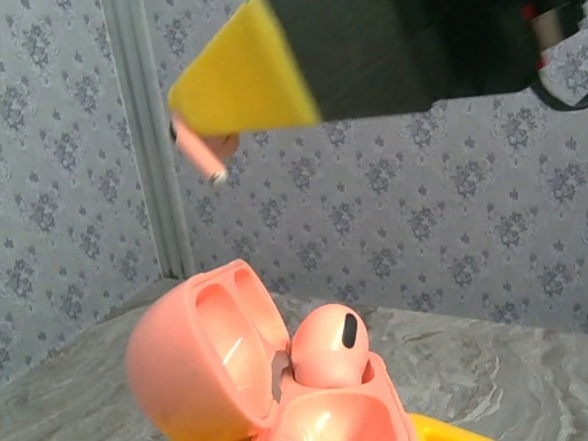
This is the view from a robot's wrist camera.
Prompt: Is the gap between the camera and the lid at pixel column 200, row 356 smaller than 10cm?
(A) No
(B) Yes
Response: (B)

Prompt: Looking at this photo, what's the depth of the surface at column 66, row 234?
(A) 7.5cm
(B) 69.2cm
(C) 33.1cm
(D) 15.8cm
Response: (B)

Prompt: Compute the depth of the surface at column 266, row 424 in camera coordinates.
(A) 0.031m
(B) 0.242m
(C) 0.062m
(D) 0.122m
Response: (C)

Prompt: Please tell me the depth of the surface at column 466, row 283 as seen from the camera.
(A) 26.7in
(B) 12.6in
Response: (A)

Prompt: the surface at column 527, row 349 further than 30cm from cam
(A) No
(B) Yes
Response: (B)

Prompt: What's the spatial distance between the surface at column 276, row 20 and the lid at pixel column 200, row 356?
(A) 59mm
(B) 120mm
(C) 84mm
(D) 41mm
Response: (C)

